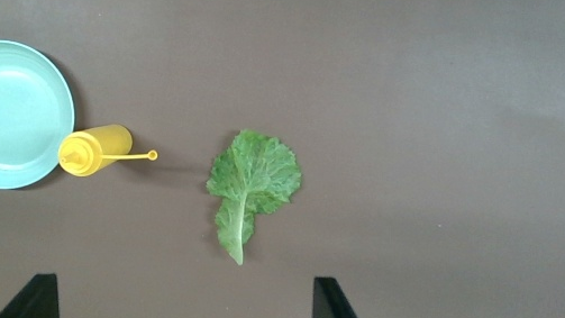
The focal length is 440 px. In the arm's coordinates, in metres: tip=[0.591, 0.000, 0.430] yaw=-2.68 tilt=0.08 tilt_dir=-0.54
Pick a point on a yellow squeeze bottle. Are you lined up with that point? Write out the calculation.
Yellow squeeze bottle: pixel (89, 150)
Where the gripper would land: (221, 156)
Error right in the picture ≈ -0.132 m
Error up in the picture ≈ 0.025 m
Picture right, in the arm's axes = (cos(yaw), sin(yaw)) = (cos(-2.68), sin(-2.68)) = (-0.895, -0.445)
Picture up, in the arm's axes = (-sin(yaw), cos(yaw)) = (0.445, -0.895)
Move = error right × picture right + error up × picture up = -0.132 × (-0.895, -0.445) + 0.025 × (0.445, -0.895) = (0.129, 0.036) m
Goal = tip + move = (0.591, 0.000) + (0.129, 0.036) = (0.720, 0.036) m
Length of the move = √(0.129² + 0.036²) = 0.134 m
Lined up (within 0.02 m)? 0.134 ≥ 0.02, so no
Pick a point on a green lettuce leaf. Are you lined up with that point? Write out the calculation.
Green lettuce leaf: pixel (256, 172)
Where the gripper would land: (221, 156)
Error right in the picture ≈ 0.047 m
Error up in the picture ≈ -0.020 m
Picture right, in the arm's axes = (cos(yaw), sin(yaw)) = (cos(-2.68), sin(-2.68)) = (-0.895, -0.445)
Picture up, in the arm's axes = (-sin(yaw), cos(yaw)) = (0.445, -0.895)
Move = error right × picture right + error up × picture up = 0.047 × (-0.895, -0.445) + (-0.020) × (0.445, -0.895) = (-0.051, -0.003) m
Goal = tip + move = (0.591, 0.000) + (-0.051, -0.003) = (0.540, -0.003) m
Length of the move = √((-0.051)² + (-0.003)²) = 0.051 m
Lined up (within 0.02 m)? 0.051 ≥ 0.02, so no
